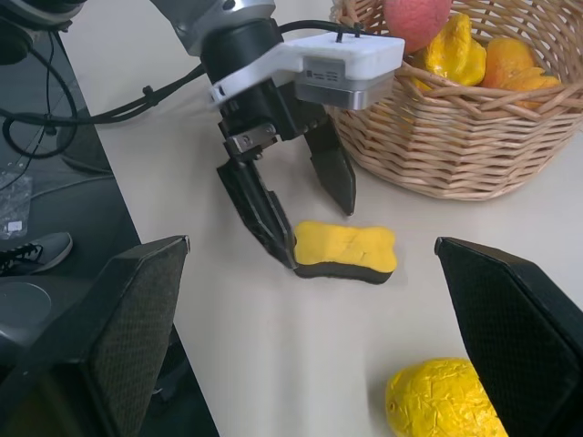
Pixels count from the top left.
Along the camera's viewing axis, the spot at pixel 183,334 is 23.8 centimeters out.
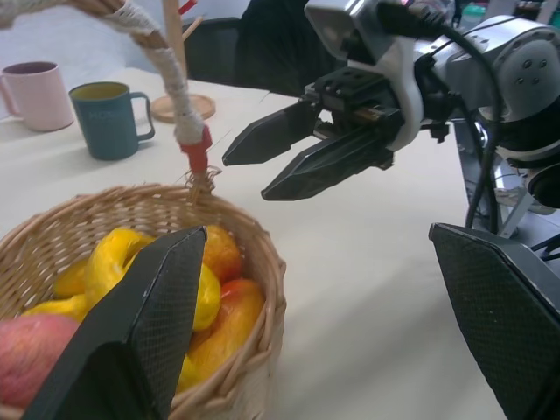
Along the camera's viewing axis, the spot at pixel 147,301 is 6.2 centimeters out.
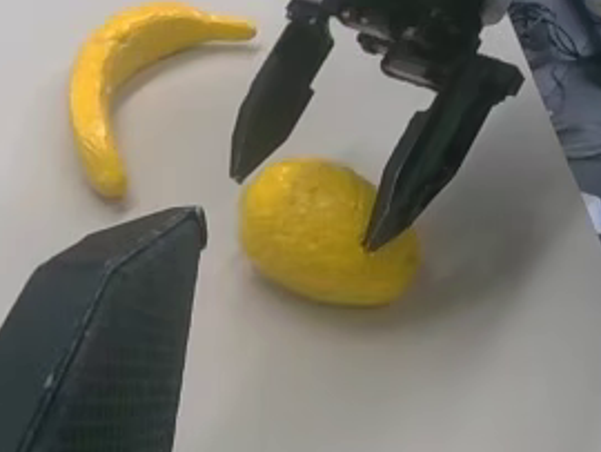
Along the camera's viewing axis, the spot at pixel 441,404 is 31.1 centimeters out.
